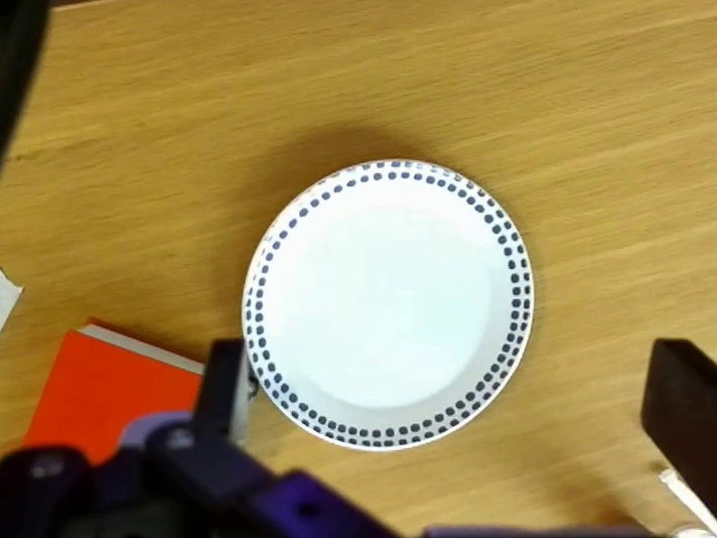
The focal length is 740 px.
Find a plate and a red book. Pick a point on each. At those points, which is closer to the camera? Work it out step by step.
Plate: pixel (386, 303), depth ≈ 66.5 cm
Red book: pixel (118, 379), depth ≈ 60.0 cm
Depths: 60.0 < 66.5
Closer: red book
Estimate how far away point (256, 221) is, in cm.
63.5
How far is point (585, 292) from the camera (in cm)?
69.9
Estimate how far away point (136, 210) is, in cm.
61.7
